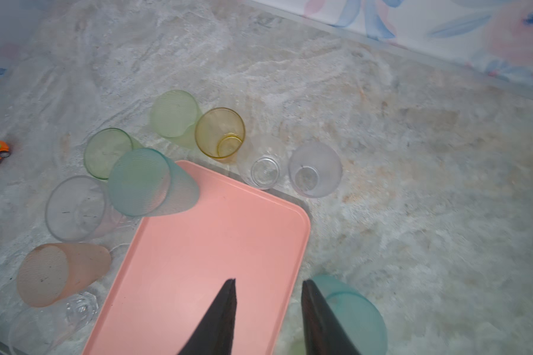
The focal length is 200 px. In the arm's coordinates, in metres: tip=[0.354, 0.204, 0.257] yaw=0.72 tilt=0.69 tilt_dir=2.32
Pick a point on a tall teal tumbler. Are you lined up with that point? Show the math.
Tall teal tumbler: at (152, 188)
Going straight down, the gripper lands at: (271, 245)
Error right in the image ≈ -0.141 m
Error up in the image ≈ 0.072 m
Image right, in the arm's axes = (cos(yaw), sin(yaw)) = (cos(0.72), sin(0.72)) = (0.752, 0.659)
Image up, in the arm's axes = (-sin(yaw), cos(yaw)) = (-0.659, 0.752)
Move = error right · image right + error up · image up = -0.141 · (0.752, 0.659) + 0.072 · (-0.659, 0.752) = (-0.153, -0.039) m
New position = tip + move = (0.354, 0.204) + (-0.153, -0.039) = (0.201, 0.165) m
Length of the move = √((-0.153)² + (-0.039)²) = 0.158 m
Lined up (within 0.02 m)? 0.158 ≥ 0.02, so no
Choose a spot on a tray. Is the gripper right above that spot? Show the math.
Tray: at (241, 234)
Going straight down, the gripper lands at: (271, 245)
Error right in the image ≈ -0.050 m
Error up in the image ≈ 0.016 m
Image right, in the arm's axes = (cos(yaw), sin(yaw)) = (cos(0.72), sin(0.72)) = (0.752, 0.659)
Image up, in the arm's axes = (-sin(yaw), cos(yaw)) = (-0.659, 0.752)
Move = error right · image right + error up · image up = -0.050 · (0.752, 0.659) + 0.016 · (-0.659, 0.752) = (-0.048, -0.021) m
New position = tip + move = (0.354, 0.204) + (-0.048, -0.021) = (0.306, 0.183) m
Length of the move = √((-0.048)² + (-0.021)²) = 0.052 m
Lined up (within 0.02 m)? 0.052 ≥ 0.02, so no
